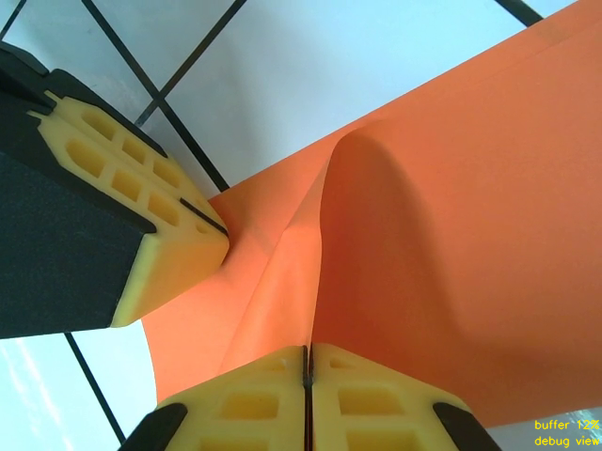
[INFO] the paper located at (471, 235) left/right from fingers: 4.4cm right.
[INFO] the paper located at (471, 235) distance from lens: 10.0cm.
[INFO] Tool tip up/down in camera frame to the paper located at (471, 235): Up.
